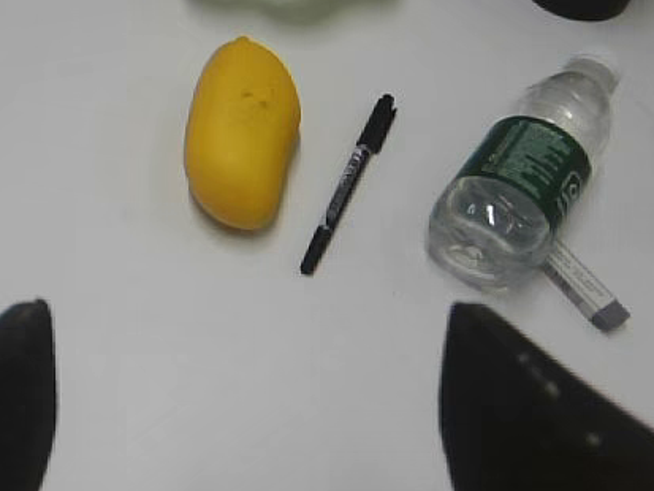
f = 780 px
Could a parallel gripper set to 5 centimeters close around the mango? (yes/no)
no
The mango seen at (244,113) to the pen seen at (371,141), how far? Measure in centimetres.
roughly 9.3 centimeters
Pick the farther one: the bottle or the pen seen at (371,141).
the pen
